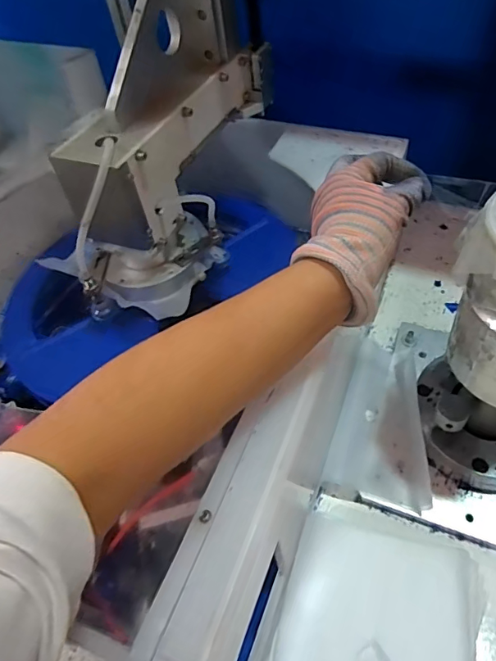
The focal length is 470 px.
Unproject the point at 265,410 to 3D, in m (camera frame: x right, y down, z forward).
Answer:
(0.014, 0.055, 0.347)

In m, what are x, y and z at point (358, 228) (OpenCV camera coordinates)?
(0.077, -0.072, 0.309)

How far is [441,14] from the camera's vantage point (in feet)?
1.919

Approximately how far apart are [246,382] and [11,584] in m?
0.141

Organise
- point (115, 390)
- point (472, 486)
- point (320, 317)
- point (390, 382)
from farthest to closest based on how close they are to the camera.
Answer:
point (390, 382) > point (472, 486) > point (320, 317) > point (115, 390)

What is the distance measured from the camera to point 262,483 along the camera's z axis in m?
0.318

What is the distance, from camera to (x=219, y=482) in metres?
0.321

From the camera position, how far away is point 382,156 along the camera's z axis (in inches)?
13.46

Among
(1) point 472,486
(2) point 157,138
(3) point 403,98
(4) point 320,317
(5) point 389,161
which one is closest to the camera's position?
(4) point 320,317

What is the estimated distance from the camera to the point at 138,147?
1.268 ft

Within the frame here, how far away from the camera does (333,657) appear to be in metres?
0.413

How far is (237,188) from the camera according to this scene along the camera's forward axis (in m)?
0.678

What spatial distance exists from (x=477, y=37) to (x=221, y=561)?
2.320 feet

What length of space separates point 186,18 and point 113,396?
381 mm

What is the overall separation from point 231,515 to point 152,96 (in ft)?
1.202

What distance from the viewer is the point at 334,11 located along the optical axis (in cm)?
60.1

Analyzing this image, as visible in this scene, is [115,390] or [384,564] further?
[384,564]

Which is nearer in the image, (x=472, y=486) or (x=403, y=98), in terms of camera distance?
(x=472, y=486)

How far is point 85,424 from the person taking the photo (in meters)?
0.253

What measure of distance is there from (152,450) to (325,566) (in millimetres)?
252

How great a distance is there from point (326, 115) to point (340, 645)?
63.4 cm

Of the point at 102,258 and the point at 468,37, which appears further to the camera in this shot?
the point at 468,37

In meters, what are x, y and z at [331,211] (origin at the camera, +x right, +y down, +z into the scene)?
(0.062, -0.088, 0.327)
